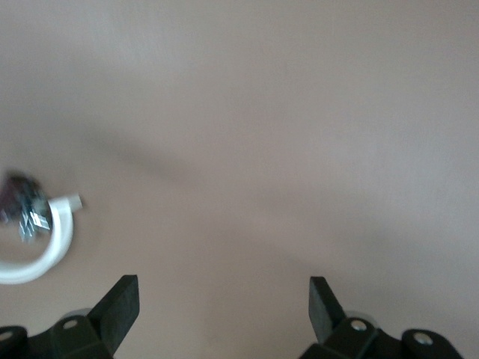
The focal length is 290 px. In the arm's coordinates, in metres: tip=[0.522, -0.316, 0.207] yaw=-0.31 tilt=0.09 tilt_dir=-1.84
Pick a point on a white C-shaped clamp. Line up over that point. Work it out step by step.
White C-shaped clamp: pixel (13, 273)
Spot straight below the gripper: (233, 202)
Gap right in the picture ~ -0.291 m
Gap up in the picture ~ -0.089 m
Picture right, in the arm's axes = (cos(yaw), sin(yaw)) = (cos(-0.31), sin(-0.31)) = (0.952, -0.305)
Picture up, in the arm's axes = (-sin(yaw), cos(yaw)) = (0.305, 0.952)
Move = gap right * picture right + gap up * picture up = -0.291 * (0.952, -0.305) + (-0.089) * (0.305, 0.952) = (-0.304, 0.004) m
Target = tip + move = (0.522, -0.316) + (-0.304, 0.004) = (0.218, -0.312) m
Length of the move = sqrt((-0.304)**2 + 0.004**2) = 0.304 m
Lined up before moving (within 0.02 m)? 0.304 >= 0.02, so no
